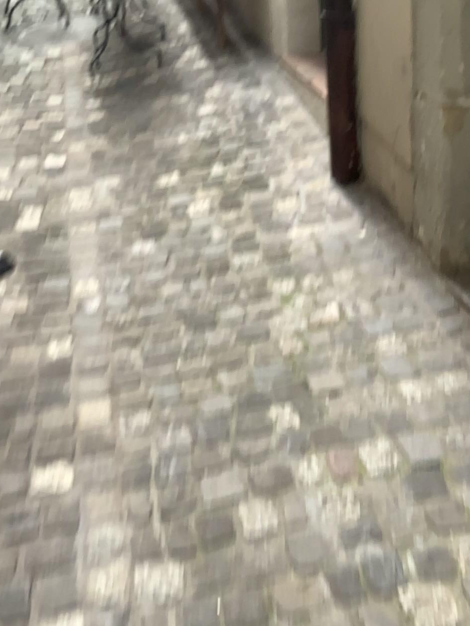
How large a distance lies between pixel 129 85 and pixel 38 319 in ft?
7.30

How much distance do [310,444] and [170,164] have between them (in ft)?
5.84

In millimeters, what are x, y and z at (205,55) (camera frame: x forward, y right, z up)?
(4622, -173, 1491)

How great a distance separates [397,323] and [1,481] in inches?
45.6

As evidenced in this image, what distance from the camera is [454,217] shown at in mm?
2450

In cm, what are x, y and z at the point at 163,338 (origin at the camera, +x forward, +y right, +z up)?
(237, -21, -7)

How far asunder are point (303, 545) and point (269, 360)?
24.9 inches

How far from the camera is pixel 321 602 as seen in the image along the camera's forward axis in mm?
1591

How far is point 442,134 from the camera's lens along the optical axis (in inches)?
91.9

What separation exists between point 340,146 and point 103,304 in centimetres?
112

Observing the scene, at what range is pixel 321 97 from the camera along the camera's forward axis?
11.8ft

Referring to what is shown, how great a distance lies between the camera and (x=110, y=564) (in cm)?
171

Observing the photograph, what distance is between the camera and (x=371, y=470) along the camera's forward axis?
6.13 feet

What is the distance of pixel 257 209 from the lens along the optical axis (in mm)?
2963

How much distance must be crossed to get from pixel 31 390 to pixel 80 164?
1.56 m

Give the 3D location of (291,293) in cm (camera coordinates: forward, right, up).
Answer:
(250, 17, 6)

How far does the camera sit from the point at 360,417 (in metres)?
2.02

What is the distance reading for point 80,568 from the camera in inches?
67.1
